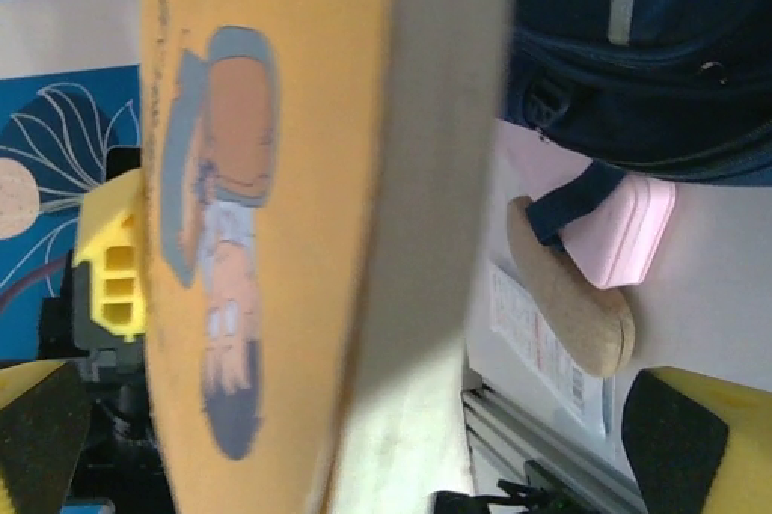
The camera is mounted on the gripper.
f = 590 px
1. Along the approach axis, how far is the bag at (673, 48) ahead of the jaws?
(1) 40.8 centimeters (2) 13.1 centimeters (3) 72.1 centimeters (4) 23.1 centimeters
2
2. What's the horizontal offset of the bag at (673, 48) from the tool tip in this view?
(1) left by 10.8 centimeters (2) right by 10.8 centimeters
2
